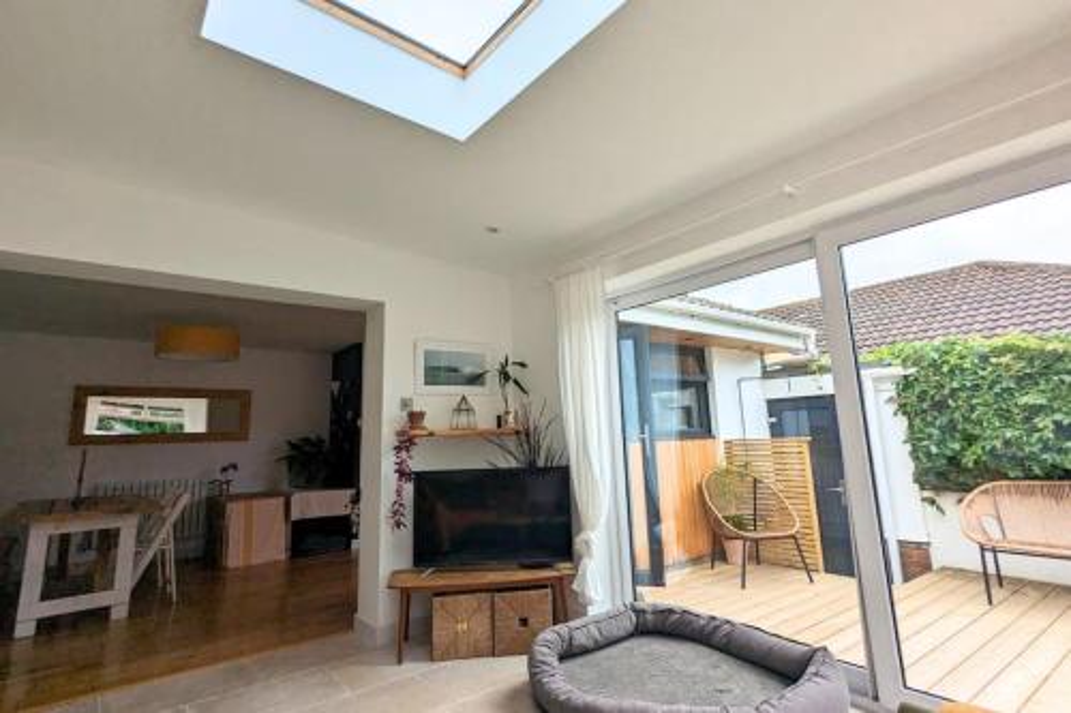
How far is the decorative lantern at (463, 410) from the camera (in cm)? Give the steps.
Opposite edges: (463, 395), (463, 429)
True span ≈ 24.0 cm
Span in the image = 429 - 395 = 34 px
Focal length ≈ 500 px
Distance = focal length * true span / span in the image = 500 * 24.0 / 34 = 352.9 cm
